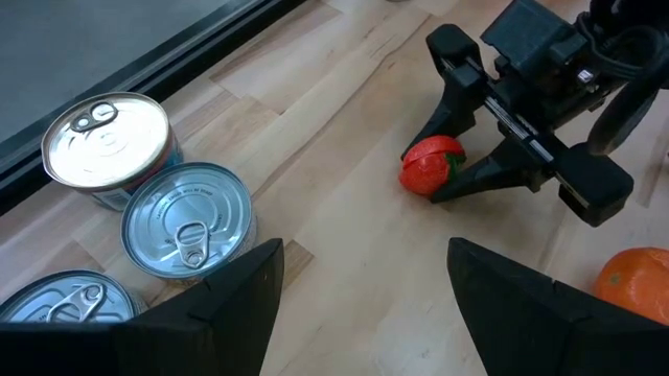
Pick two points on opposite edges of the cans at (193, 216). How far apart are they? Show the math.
Physical size: about 8.4 cm
Edge pixels: (129, 255), (245, 186)
Size in the image = sqrt((245 - 129)^2 + (255 - 186)^2) = 135 px
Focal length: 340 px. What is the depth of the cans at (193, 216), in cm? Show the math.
Depth = focal length * physical size / size in the image = 340 * 8.4 / 135 = 21.2 cm
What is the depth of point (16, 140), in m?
0.281
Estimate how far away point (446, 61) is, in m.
0.268
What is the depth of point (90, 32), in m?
0.350
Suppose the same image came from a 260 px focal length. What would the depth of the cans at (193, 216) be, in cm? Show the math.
Depth = focal length * physical size / size in the image = 260 * 8.4 / 135 = 16.2 cm
